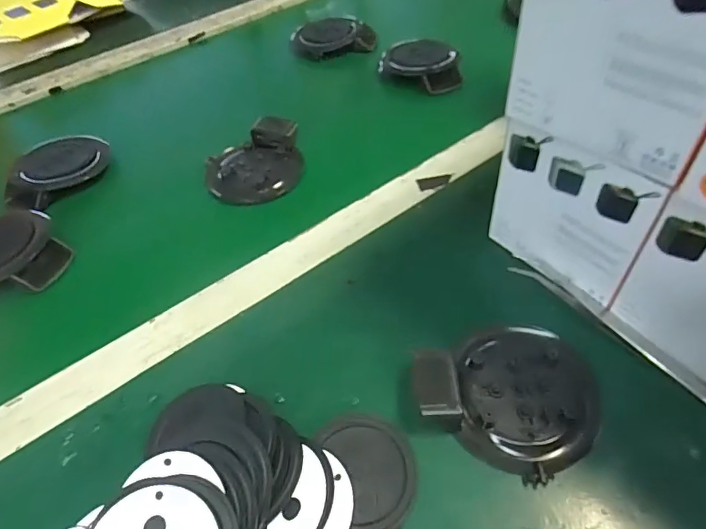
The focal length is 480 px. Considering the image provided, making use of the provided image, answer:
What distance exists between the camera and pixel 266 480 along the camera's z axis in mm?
237

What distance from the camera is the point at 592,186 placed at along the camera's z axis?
0.268 meters

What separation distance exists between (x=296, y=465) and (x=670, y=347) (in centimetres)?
22.6

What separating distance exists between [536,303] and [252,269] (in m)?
0.205

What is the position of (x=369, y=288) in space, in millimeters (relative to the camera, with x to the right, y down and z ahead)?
(12, 17, 349)

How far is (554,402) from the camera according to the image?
0.273m

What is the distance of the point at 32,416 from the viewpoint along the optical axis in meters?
0.298

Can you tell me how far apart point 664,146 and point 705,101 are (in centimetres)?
2.7

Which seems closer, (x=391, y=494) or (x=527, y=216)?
(x=391, y=494)

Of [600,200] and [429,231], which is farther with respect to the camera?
[429,231]

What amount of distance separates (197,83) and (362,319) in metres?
0.473

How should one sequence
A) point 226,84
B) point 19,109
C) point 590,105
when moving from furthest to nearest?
point 226,84 > point 19,109 > point 590,105

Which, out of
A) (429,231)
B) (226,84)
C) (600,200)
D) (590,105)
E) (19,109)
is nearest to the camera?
(590,105)

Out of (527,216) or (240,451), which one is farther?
(527,216)

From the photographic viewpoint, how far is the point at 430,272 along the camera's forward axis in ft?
1.172

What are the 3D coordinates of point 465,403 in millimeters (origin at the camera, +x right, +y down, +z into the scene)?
(66, 81, 281)

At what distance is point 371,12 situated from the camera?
0.785 meters

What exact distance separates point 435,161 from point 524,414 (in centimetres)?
24.0

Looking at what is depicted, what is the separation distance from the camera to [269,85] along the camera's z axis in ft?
2.202

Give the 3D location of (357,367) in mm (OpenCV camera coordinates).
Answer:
(3, 68, 317)

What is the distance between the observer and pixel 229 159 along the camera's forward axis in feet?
1.497

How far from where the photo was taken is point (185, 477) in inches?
9.08

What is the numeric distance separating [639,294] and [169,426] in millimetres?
282
